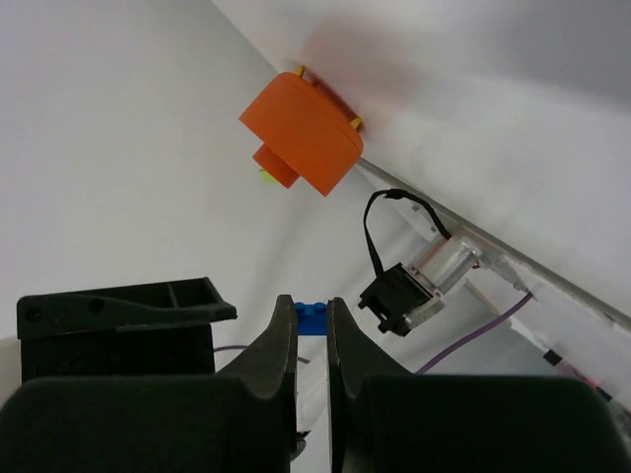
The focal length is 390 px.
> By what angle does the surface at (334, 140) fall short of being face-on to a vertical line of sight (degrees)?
90°
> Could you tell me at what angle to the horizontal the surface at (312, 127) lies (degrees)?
87°
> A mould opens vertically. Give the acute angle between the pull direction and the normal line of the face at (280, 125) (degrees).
86°
